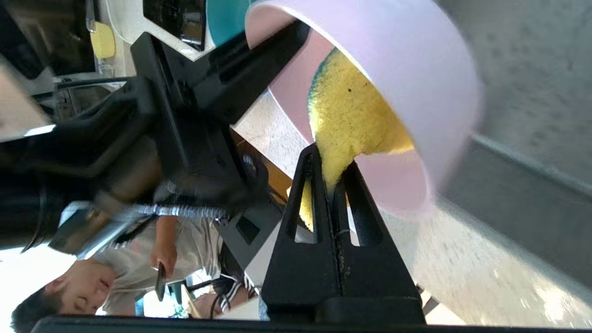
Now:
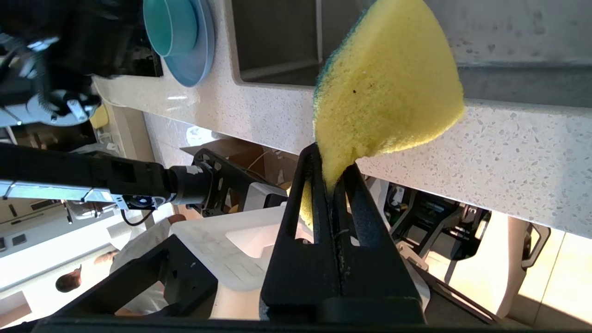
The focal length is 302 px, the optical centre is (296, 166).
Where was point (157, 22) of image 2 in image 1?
out of view
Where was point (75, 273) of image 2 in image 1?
hidden
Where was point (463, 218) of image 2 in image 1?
hidden
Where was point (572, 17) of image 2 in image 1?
out of view
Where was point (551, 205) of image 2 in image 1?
out of view
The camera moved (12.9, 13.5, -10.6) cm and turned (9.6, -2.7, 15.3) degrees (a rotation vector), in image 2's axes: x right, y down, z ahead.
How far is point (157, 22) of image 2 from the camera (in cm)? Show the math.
In image 1: out of view, so can't triangulate
Estimated depth ≈ 62.3 cm
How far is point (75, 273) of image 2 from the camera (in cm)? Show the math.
In image 1: hidden, so can't triangulate
Estimated depth ≈ 323.9 cm
